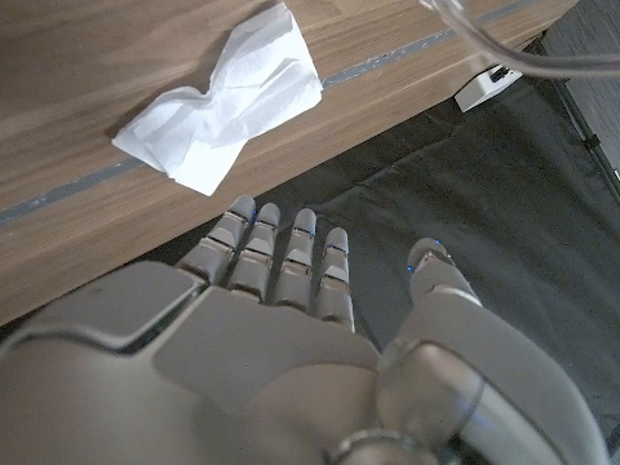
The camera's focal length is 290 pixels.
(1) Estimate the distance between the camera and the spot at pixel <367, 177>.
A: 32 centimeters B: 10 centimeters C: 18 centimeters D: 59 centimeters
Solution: D
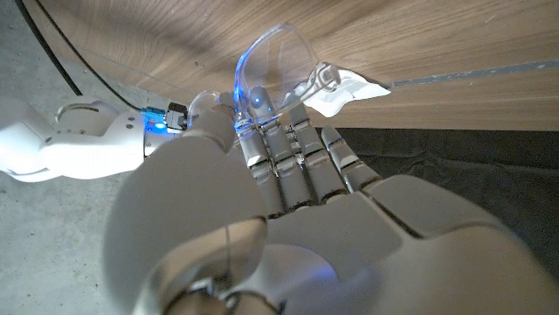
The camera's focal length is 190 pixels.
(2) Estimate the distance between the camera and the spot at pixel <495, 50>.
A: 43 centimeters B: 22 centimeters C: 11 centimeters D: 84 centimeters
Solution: B
